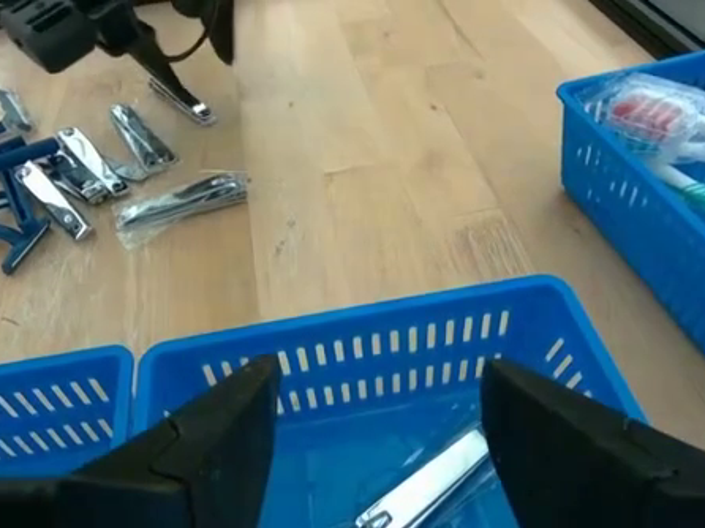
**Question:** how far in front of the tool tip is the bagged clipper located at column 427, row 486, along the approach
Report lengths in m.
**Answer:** 0.050 m.

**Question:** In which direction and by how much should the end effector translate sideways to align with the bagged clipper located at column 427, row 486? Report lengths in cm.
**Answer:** Right: 2.5 cm.

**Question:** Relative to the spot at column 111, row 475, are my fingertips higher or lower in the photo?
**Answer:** Higher.

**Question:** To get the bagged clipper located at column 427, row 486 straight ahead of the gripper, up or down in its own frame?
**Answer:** Down.

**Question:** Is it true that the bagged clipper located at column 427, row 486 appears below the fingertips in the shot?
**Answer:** Yes.

